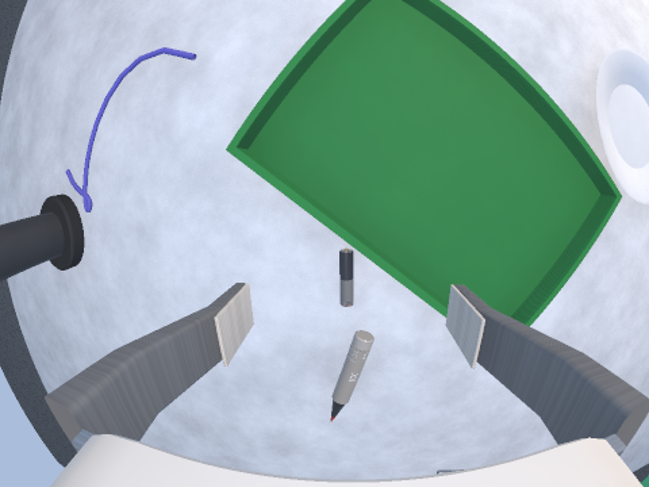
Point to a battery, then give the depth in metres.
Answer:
(346, 277), 0.217 metres

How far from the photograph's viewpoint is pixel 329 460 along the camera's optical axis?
287mm

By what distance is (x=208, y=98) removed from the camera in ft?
0.683

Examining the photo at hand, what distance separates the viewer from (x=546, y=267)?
0.200m

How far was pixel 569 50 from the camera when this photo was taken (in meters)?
0.152

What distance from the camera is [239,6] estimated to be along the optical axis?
0.608 feet

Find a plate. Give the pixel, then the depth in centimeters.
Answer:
(637, 125), 14.9 centimeters

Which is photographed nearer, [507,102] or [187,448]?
[507,102]

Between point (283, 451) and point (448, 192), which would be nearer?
point (448, 192)

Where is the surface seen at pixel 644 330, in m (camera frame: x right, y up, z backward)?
(0.403, -0.114, -0.196)

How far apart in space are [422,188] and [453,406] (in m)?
0.221

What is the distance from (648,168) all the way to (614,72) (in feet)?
0.345

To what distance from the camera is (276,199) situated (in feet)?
0.723

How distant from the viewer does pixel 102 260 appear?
0.262 meters

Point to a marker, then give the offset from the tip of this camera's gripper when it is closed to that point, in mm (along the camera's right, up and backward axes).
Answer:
(352,369), offset (10, -75, -88)

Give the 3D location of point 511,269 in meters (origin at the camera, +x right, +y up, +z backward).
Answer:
(0.153, -0.022, -0.205)

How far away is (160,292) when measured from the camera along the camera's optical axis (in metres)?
0.258

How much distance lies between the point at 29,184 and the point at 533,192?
59.9 cm

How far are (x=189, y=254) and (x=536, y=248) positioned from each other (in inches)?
11.73

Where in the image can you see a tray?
(431, 156)

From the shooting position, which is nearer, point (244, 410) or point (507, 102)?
point (507, 102)
